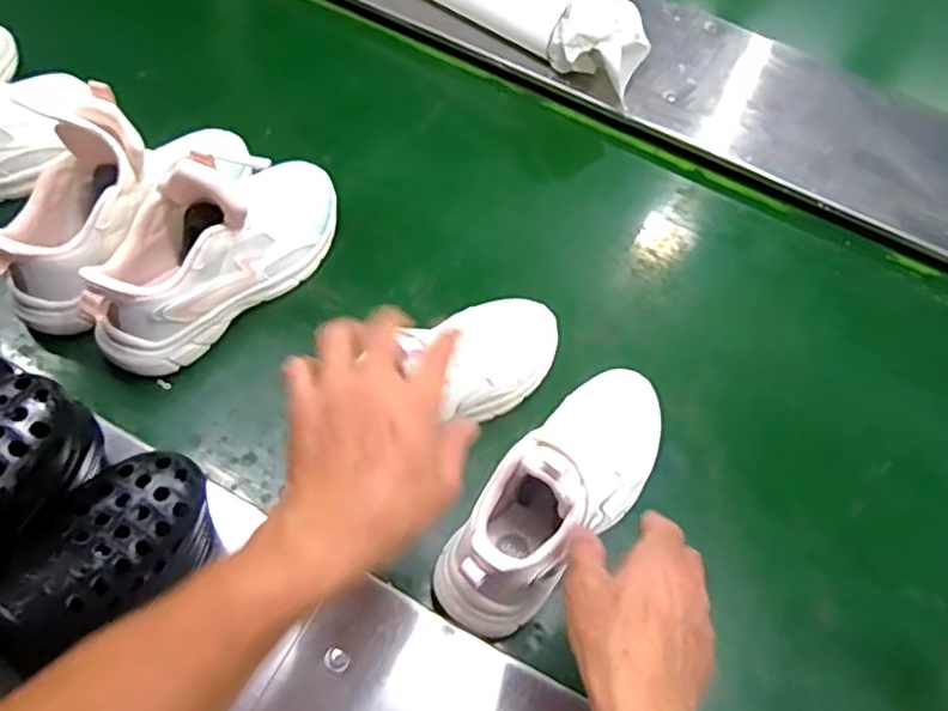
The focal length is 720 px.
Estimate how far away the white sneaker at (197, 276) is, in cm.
60.4
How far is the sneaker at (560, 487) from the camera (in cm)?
53.7
